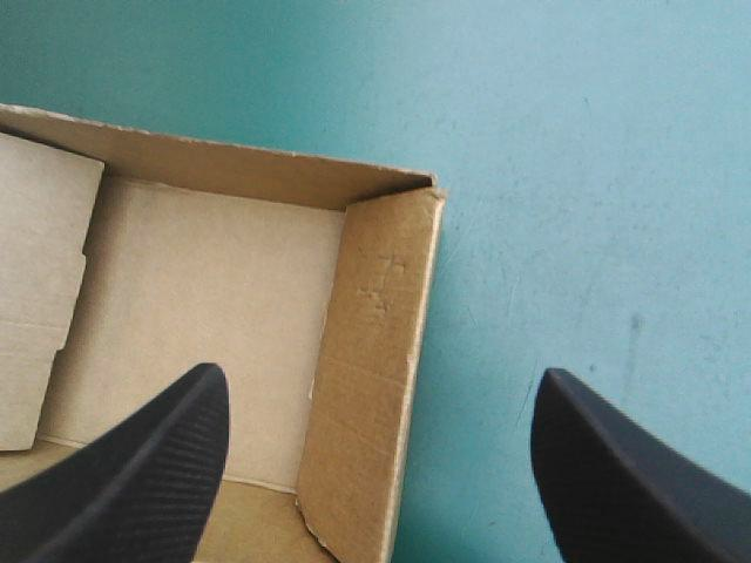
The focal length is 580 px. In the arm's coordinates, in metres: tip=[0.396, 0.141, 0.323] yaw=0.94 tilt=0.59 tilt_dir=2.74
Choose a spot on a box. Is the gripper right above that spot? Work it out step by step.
Box: pixel (277, 266)
Going straight down, the gripper lands at: (431, 388)
Gap right in the picture ≈ -0.099 m
Gap up in the picture ≈ 0.074 m
Picture right, in the arm's axes = (cos(yaw), sin(yaw)) = (cos(0.94), sin(0.94)) = (0.590, 0.808)
Picture up, in the arm's axes = (-sin(yaw), cos(yaw)) = (-0.808, 0.590)
Move = gap right * picture right + gap up * picture up = -0.099 * (0.590, 0.808) + 0.074 * (-0.808, 0.590) = (-0.118, -0.036) m
Goal = tip + move = (0.396, 0.141) + (-0.118, -0.036) = (0.278, 0.105) m
Distance to move = sqrt((-0.118)^2 + (-0.036)^2) = 0.123 m
Lined up (within 0.02 m)? 0.123 >= 0.02, so no
